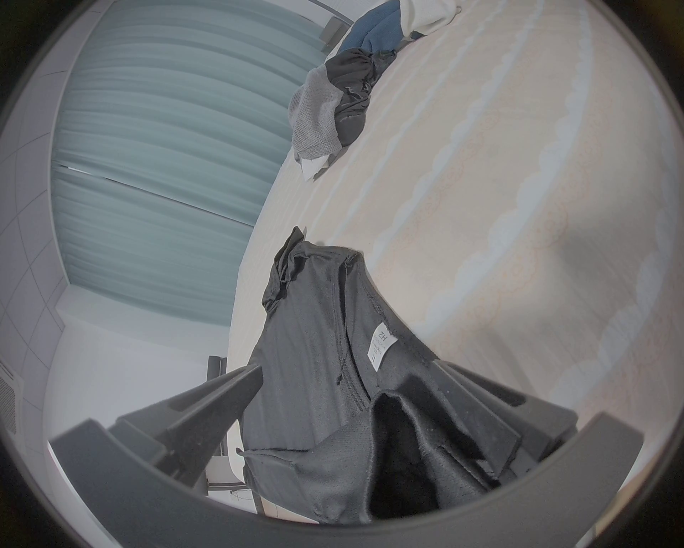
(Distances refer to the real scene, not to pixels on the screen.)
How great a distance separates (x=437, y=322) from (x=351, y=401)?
9.5cm

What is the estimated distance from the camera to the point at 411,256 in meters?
0.13

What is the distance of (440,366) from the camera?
0.08 meters

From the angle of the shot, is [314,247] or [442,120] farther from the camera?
[314,247]

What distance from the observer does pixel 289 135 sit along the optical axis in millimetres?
1167

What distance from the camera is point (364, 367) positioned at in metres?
0.14

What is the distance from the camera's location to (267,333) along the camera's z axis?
346mm

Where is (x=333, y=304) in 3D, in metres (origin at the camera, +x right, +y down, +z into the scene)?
(-0.008, 0.031, 0.186)

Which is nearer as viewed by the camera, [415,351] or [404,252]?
[415,351]

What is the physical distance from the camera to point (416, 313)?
4.60 inches

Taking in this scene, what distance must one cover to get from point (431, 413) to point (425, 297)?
2.78 inches

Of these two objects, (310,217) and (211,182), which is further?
(211,182)

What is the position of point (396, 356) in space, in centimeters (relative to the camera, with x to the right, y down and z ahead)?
(3.7, 5.6, 11.6)

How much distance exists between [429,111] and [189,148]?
65.16 inches

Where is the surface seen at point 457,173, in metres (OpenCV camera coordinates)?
(0.084, -0.073, 0.111)

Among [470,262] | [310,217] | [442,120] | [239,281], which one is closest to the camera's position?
[470,262]

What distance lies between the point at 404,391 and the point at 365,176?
22.2cm

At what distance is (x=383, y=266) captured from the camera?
0.15 m

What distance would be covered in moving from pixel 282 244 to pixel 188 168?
4.639 ft

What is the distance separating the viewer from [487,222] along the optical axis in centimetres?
9.0

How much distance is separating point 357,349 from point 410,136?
0.22 meters

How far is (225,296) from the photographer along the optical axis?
79.77 inches

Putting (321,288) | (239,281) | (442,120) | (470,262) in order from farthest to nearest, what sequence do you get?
1. (239,281)
2. (321,288)
3. (442,120)
4. (470,262)
